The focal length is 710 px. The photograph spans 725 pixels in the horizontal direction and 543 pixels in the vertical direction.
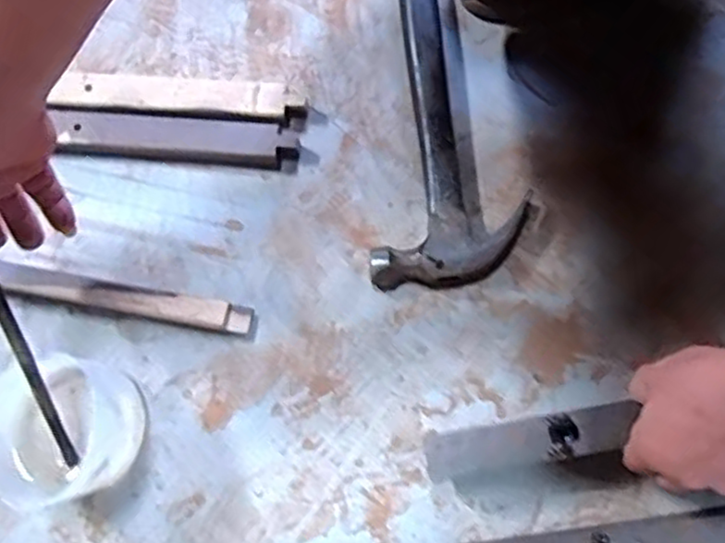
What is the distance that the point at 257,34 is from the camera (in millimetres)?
615

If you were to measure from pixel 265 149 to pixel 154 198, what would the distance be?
0.100 metres

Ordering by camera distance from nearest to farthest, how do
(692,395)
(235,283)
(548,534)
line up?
(692,395) → (548,534) → (235,283)

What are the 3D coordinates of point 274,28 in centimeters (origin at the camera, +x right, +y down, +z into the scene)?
(-7.8, -21.7, 61.6)

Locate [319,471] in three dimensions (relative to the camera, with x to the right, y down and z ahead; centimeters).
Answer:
(-3.2, 14.9, 54.6)

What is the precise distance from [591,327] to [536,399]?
0.234 feet

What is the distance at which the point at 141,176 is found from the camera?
59.2 centimetres

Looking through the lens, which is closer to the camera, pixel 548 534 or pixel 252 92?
pixel 548 534

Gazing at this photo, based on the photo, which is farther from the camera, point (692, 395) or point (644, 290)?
point (644, 290)

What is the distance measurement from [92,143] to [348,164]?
21.2 cm

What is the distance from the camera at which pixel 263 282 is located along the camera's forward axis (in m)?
0.573

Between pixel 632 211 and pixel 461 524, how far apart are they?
28.2 cm

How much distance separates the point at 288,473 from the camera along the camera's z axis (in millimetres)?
548

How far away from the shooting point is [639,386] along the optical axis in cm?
46.9

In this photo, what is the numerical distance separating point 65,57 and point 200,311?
0.235 metres

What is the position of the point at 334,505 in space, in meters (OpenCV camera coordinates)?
(-0.020, 0.172, 0.541)

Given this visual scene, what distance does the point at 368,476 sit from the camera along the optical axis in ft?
1.784

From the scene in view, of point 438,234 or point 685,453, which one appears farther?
point 438,234

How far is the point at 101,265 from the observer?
0.575 meters

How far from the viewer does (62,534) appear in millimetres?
545

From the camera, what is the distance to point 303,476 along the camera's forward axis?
546 mm

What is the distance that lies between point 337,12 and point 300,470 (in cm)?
38.6

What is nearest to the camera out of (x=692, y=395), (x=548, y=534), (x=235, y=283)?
(x=692, y=395)
